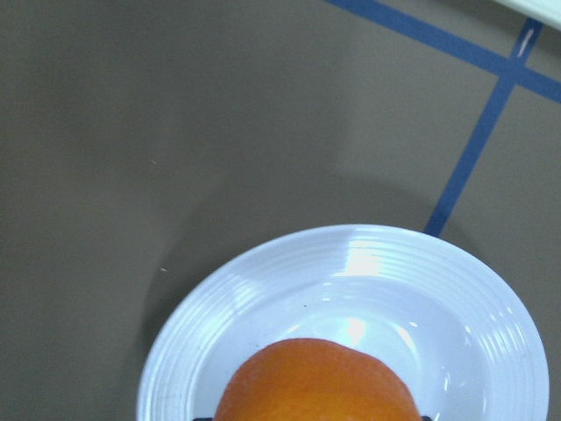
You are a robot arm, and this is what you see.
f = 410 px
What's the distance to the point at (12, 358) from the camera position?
~23.9 centimetres
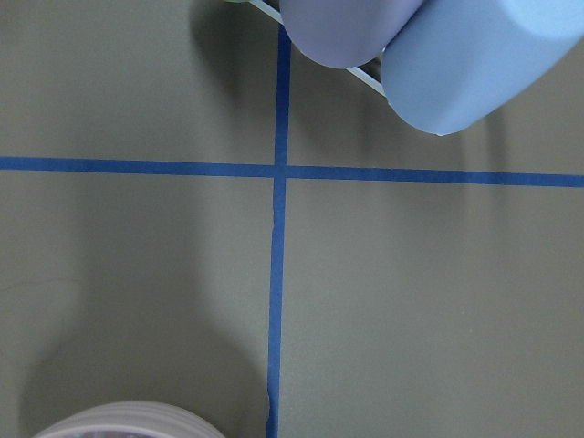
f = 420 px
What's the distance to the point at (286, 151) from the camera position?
~33.3 centimetres
